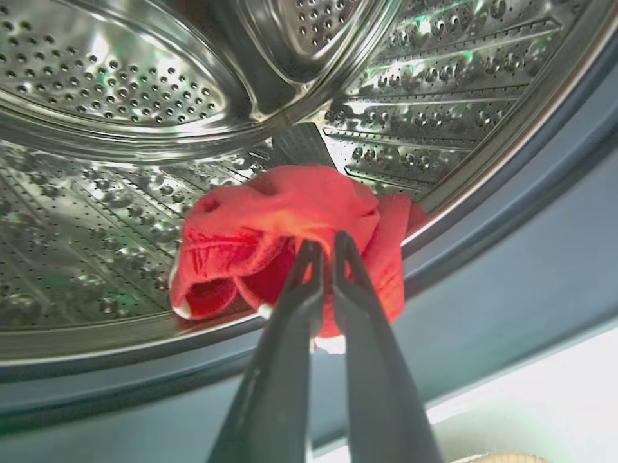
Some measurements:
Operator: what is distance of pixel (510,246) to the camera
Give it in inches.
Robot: 6.2
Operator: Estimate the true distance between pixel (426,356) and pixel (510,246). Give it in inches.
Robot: 3.0
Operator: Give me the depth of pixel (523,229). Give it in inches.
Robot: 6.0
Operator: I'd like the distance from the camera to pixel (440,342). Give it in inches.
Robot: 6.8
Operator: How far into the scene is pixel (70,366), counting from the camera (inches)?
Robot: 6.4
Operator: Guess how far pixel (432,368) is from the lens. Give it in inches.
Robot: 6.8
